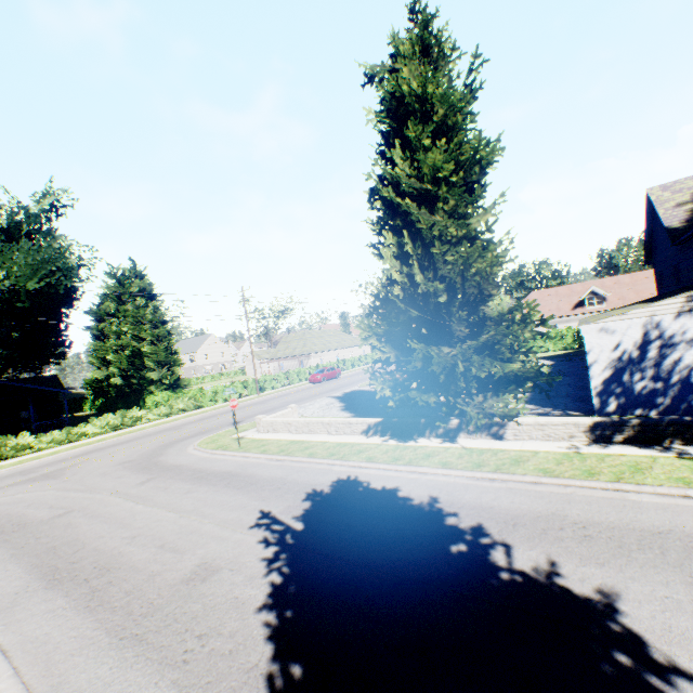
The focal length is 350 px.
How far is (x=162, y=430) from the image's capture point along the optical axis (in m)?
24.9

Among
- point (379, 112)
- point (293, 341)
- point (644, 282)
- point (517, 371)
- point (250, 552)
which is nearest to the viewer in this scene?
point (250, 552)

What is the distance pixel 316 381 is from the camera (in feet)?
134

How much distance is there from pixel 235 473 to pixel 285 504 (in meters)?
4.09

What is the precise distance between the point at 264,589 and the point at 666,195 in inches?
1175

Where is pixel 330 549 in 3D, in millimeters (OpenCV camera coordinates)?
(-325, 4205, 7176)

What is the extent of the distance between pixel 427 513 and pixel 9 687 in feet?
24.5

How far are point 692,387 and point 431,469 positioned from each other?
9556 millimetres

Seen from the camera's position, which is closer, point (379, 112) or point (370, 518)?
point (370, 518)

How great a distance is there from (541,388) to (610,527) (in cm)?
617

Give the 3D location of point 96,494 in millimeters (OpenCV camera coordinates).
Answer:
(-9313, 5515, 12930)

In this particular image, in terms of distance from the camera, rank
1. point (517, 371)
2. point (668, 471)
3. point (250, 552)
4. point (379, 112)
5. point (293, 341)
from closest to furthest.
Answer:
point (250, 552) < point (668, 471) < point (517, 371) < point (379, 112) < point (293, 341)

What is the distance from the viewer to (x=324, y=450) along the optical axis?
1372cm

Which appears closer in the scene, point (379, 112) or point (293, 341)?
point (379, 112)

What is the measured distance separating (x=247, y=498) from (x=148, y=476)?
20.8 feet

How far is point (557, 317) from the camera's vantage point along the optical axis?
48312mm

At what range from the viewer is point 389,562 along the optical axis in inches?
255

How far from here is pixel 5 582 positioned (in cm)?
785

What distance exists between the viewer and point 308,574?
21.3 ft

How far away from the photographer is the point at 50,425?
36625 millimetres

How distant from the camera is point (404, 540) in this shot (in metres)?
7.09

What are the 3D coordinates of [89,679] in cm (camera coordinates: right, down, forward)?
(-366, 474, 494)

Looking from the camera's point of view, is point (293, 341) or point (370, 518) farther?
point (293, 341)
